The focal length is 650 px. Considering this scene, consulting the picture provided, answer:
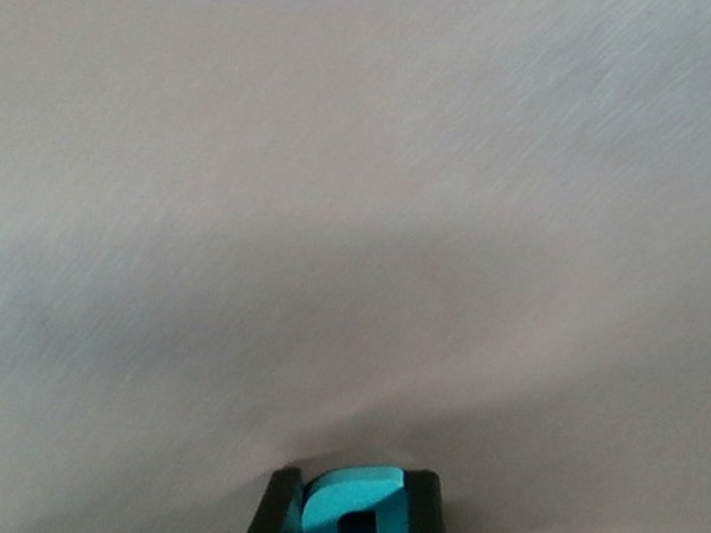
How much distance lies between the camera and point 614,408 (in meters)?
0.151

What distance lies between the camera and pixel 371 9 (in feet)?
0.478

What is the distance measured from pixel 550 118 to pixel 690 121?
0.104 ft

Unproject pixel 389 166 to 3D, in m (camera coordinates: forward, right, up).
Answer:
(0.149, 0.008, 0.023)

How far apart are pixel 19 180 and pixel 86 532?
0.088 meters

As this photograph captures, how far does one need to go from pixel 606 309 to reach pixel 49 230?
132mm

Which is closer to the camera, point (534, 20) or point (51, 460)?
point (534, 20)

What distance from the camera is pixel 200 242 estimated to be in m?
0.155

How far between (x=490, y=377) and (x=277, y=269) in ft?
0.186

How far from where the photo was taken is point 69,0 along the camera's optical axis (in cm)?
15.1

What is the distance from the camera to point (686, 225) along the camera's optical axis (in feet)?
0.475

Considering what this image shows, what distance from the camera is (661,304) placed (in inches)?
5.80

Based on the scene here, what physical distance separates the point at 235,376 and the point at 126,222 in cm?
4.4

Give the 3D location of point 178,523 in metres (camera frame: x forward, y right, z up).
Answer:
(0.163, -0.044, -0.064)

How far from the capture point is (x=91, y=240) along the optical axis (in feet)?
0.515

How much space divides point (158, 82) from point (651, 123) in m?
0.113

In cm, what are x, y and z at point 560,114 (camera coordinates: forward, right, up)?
(14.5, 4.7, 3.5)

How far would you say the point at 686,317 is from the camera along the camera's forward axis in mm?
147

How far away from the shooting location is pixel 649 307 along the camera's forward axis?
148 millimetres

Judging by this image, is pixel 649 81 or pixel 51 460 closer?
pixel 649 81
